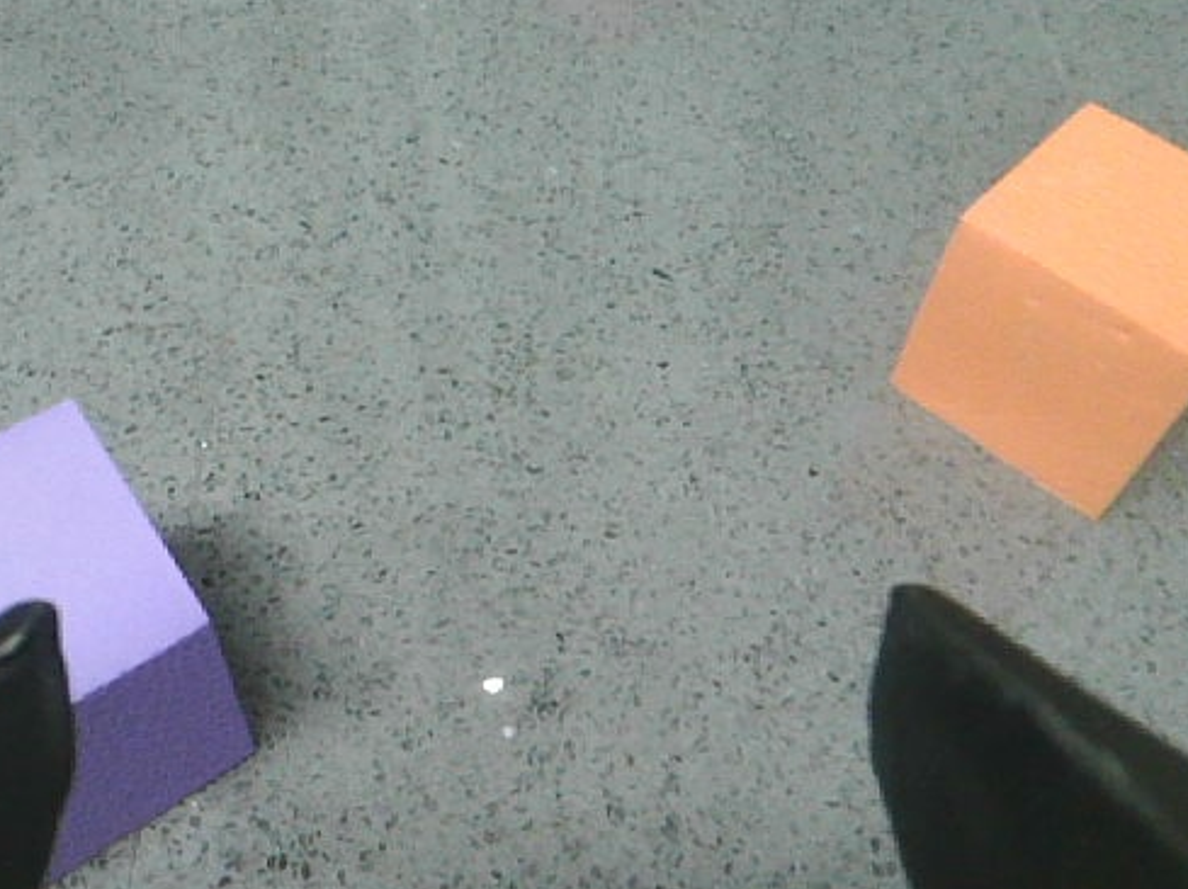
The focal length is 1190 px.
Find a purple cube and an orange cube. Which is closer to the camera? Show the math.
Purple cube: at (27, 516), depth ~ 22.3 cm
Orange cube: at (1092, 297), depth ~ 26.1 cm
Depths: 22.3 < 26.1
Closer: purple cube
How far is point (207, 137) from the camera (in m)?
0.379
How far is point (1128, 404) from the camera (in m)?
0.268
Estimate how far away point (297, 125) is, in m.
0.384
